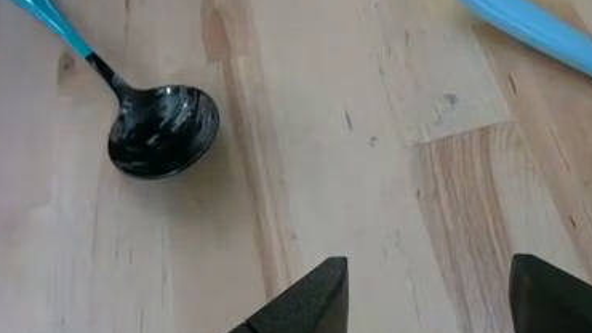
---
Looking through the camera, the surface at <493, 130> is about 7.1 in away.
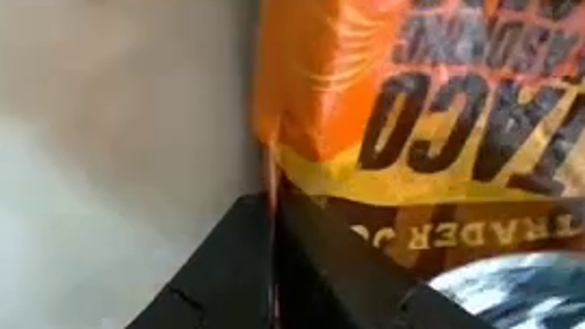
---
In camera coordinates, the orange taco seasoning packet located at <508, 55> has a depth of 4.0 in.
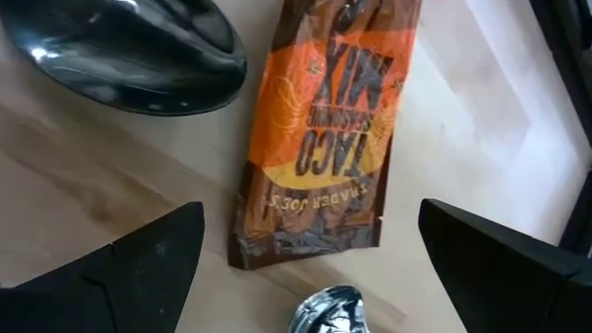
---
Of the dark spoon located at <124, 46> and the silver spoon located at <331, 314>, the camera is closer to the dark spoon.
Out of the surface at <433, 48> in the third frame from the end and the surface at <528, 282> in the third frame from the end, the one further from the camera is the surface at <433, 48> in the third frame from the end.
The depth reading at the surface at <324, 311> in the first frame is 3.1 in.
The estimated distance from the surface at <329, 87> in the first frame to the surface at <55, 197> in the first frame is 4.4 in.
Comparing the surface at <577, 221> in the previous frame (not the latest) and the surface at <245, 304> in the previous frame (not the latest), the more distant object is the surface at <577, 221> in the previous frame (not the latest).
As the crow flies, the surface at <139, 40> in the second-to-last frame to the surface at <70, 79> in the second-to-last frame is 0.5 in.
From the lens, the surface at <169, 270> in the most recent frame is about 3.2 in away.
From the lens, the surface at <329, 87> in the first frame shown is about 8.2 in away.
